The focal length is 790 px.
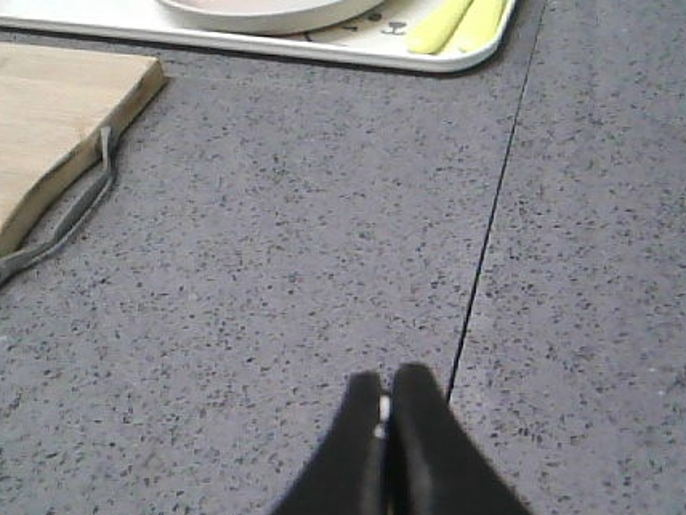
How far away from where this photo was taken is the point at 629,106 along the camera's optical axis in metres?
0.417

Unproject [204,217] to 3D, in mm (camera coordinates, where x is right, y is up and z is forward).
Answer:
(-68, 20, 393)

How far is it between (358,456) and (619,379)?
0.236 meters

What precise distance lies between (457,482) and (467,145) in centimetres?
34.1

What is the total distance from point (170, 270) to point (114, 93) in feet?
0.446

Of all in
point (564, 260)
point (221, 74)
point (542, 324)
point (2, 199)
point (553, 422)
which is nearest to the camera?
point (553, 422)

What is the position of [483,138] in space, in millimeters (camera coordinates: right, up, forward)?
(74, 63, 412)

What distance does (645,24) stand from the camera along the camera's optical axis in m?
0.473

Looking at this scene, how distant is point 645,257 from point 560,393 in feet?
0.273

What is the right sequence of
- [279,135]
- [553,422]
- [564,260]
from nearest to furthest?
[553,422] → [564,260] → [279,135]

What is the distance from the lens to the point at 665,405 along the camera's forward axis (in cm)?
29.0

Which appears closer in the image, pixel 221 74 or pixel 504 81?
pixel 504 81

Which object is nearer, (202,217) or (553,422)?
(553,422)

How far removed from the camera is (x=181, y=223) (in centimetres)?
39.1

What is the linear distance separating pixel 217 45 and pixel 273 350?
244 mm

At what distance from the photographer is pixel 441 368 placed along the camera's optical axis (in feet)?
1.025

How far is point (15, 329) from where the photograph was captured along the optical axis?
0.355 m

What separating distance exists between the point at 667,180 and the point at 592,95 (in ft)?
0.256

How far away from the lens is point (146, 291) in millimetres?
362

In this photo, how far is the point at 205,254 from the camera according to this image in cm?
37.5

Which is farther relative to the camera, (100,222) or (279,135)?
(279,135)

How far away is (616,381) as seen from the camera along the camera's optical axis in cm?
29.9

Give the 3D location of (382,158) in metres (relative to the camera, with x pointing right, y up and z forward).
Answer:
(0.021, 0.052, 0.410)
